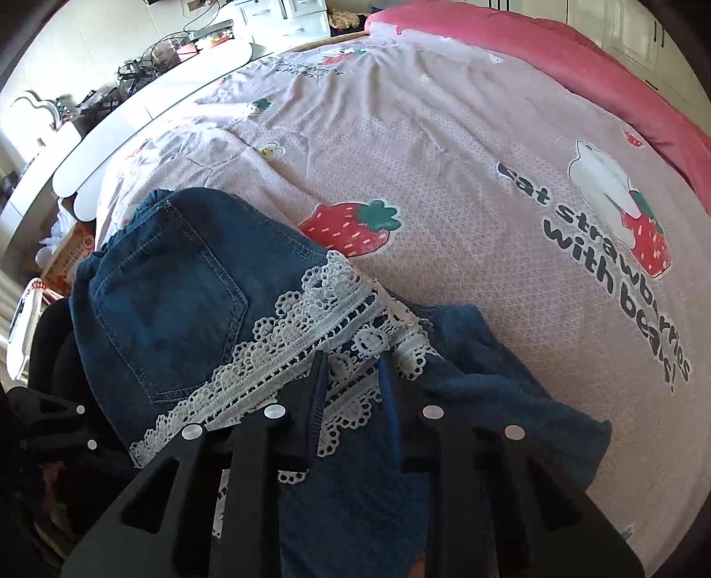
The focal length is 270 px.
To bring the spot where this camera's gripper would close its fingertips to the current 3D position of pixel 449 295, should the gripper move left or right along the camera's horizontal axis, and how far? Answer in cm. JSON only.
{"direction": "right", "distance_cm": 5.4}

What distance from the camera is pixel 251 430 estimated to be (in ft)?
0.218

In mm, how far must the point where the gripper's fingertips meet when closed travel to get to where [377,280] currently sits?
57

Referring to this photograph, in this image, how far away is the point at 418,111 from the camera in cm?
24.7

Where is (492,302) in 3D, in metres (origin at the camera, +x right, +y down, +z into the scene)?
(0.079, 0.005, 0.141)

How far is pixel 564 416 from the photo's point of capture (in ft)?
0.277

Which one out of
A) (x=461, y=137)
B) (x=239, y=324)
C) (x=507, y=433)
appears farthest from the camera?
(x=461, y=137)

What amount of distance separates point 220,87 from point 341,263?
1.943 feet

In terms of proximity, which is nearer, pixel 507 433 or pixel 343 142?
pixel 507 433

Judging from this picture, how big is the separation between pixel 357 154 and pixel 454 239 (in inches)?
4.86

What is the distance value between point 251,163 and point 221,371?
212 mm

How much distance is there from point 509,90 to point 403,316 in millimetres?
389

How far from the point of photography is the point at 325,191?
207 millimetres

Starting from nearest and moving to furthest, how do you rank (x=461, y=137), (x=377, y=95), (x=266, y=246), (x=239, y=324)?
(x=239, y=324), (x=266, y=246), (x=461, y=137), (x=377, y=95)

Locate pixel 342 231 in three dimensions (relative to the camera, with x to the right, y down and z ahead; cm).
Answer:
(-0.7, -4.2, 18.4)

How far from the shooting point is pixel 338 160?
0.733 feet

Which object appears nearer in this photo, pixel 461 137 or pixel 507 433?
pixel 507 433

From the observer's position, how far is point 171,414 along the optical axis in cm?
11.9

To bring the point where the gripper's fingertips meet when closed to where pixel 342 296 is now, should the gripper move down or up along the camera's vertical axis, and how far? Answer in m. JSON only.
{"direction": "up", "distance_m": 0.035}

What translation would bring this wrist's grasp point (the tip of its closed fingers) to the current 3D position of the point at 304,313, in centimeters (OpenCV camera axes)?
(-2.5, -2.7, 0.5)

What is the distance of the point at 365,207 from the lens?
19.1cm

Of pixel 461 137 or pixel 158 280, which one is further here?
pixel 461 137

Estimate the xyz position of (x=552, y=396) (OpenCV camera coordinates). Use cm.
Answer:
(10.5, 5.4, 10.7)

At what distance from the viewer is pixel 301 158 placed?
0.772 ft

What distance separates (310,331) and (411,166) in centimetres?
15.9

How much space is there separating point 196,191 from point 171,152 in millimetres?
275

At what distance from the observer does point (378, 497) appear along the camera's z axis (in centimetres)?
9.2
